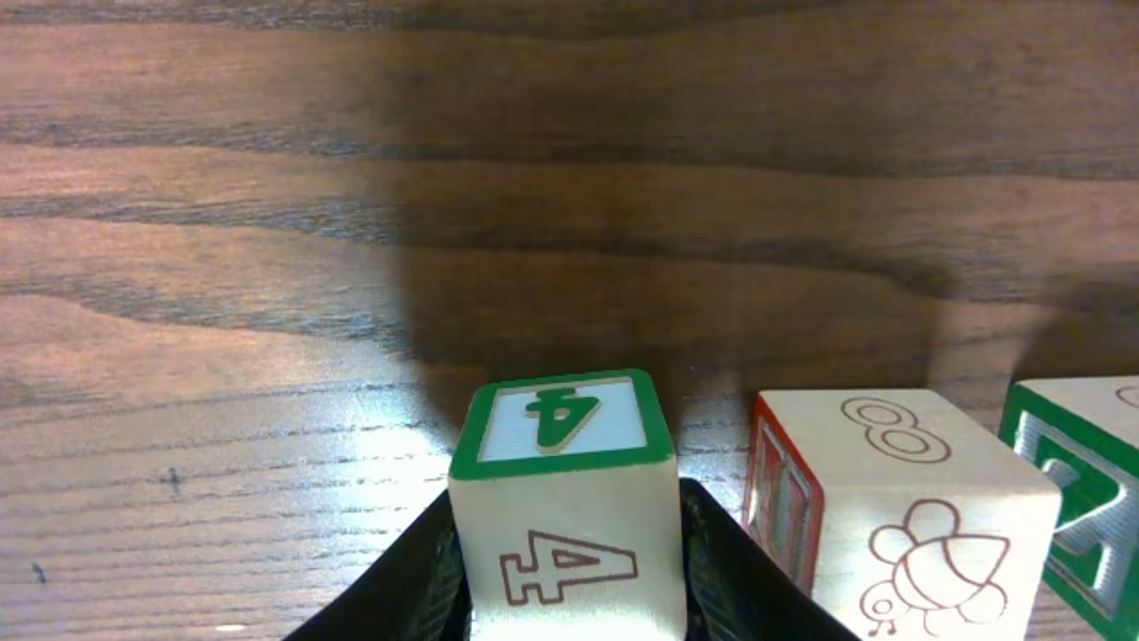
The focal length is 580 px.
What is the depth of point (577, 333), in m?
0.098
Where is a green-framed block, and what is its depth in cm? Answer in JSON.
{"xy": [1090, 481], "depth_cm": 8.4}
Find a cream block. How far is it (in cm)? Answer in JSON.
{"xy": [566, 499], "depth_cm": 7.3}
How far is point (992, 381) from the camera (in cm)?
10.0
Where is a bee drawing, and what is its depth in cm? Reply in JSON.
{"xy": [940, 568], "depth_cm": 7.6}
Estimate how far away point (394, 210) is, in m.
0.092
